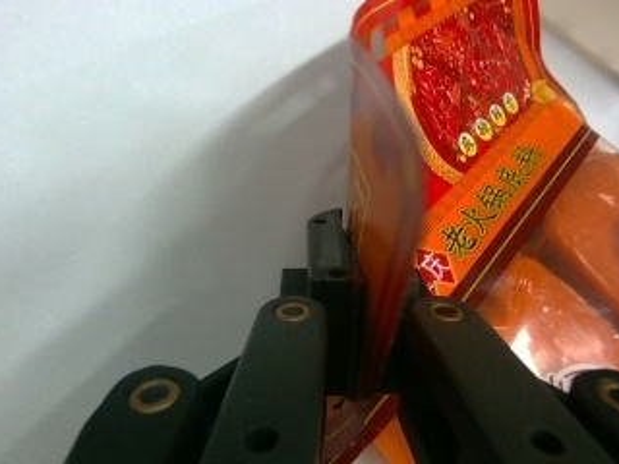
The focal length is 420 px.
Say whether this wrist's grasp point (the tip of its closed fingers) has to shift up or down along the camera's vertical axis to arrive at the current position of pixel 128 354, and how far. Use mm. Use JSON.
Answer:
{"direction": "down", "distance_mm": 22}

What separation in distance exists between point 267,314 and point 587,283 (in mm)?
79

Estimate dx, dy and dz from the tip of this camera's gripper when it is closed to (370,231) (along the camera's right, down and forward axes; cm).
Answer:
(0.4, -0.8, -3.0)

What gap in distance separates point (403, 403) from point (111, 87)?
0.401 ft

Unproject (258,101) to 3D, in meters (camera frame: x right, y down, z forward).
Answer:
(-0.018, -0.045, 0.144)

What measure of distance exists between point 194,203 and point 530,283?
0.299 feet

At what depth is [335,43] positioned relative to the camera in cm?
16.7

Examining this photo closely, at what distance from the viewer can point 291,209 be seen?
0.130 metres

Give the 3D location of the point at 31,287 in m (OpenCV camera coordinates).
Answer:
(-0.067, 0.013, 0.101)

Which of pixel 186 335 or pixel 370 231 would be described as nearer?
pixel 370 231

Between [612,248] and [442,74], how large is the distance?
73 mm

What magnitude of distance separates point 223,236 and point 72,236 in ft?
0.127

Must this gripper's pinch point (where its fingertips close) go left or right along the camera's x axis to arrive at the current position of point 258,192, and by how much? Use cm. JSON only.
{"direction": "left", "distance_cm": 2.4}

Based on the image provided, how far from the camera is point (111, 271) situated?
0.352 ft

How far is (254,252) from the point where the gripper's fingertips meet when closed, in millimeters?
25

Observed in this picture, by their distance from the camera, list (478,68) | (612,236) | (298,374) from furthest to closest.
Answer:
1. (478,68)
2. (612,236)
3. (298,374)

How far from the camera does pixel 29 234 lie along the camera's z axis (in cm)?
10.6

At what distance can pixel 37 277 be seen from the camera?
0.334 feet

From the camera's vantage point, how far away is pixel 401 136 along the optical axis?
76 millimetres

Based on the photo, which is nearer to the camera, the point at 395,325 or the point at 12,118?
the point at 395,325

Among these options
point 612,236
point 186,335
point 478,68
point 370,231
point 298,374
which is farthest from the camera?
point 478,68

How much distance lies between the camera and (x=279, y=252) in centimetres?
12.3

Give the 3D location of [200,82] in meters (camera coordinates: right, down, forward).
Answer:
(-0.037, -0.050, 0.140)

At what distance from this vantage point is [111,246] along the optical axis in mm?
110

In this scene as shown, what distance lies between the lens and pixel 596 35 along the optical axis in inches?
7.79

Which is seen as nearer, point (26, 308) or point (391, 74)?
point (26, 308)

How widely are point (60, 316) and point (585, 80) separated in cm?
24.0
